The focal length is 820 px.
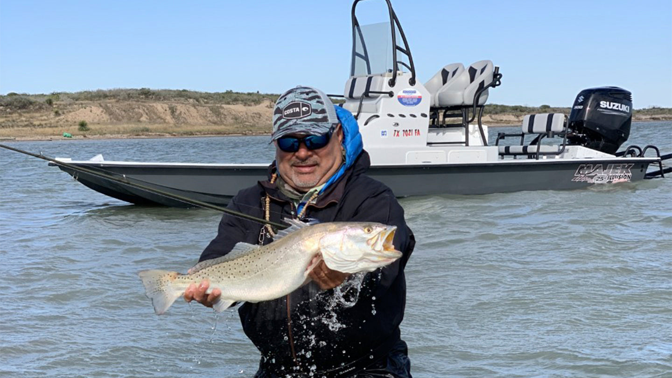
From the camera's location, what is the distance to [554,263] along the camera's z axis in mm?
9156

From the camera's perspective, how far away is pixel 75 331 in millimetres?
6824

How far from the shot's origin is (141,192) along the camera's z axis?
46.3ft

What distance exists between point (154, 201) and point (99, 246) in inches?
149

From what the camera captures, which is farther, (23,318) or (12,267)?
(12,267)

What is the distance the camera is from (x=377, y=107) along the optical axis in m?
14.2

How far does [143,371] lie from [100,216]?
8671mm

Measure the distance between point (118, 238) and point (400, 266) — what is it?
900 centimetres

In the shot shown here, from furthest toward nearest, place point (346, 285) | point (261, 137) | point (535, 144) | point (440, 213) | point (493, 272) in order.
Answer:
point (261, 137), point (535, 144), point (440, 213), point (493, 272), point (346, 285)

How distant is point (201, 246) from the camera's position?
35.2ft

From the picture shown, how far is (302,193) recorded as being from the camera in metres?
3.62

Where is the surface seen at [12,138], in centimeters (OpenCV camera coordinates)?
(-2137, -334, 5406)

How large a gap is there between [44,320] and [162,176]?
261 inches

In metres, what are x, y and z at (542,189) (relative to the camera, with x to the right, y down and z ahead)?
(3.91, 0.01, 15.51)

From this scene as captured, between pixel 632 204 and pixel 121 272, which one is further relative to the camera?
pixel 632 204

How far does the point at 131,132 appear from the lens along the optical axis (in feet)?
207

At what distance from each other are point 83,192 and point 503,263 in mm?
12261

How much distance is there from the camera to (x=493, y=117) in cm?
7331

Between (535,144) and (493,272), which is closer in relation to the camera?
(493,272)

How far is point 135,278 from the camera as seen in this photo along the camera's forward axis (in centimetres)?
879

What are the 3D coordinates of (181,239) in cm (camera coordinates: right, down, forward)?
(-214, 70, 1135)

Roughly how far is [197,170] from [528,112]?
6758cm

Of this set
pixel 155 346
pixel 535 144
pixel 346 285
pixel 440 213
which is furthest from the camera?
pixel 535 144
